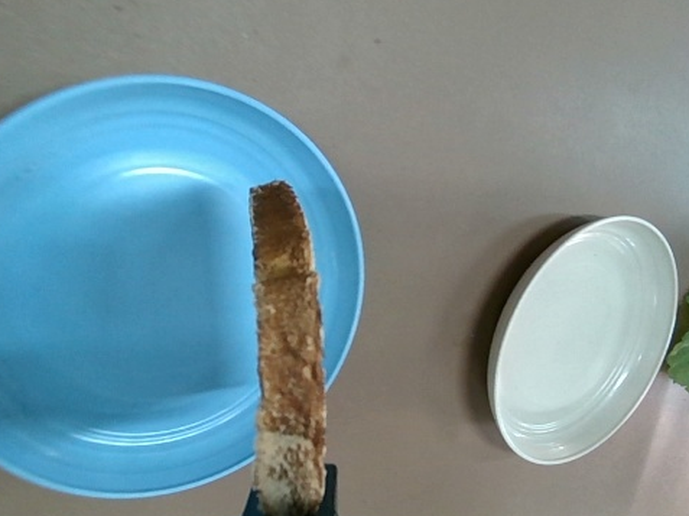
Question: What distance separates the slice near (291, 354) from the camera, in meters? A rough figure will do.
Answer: 0.13 m

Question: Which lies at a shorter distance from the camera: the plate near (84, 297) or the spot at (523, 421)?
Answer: The plate near (84, 297)

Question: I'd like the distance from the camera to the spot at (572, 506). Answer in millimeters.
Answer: 514 mm

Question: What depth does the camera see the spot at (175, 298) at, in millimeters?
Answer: 269 mm

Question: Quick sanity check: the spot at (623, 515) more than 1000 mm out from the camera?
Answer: Nope

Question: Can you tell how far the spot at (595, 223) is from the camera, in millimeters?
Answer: 385 mm

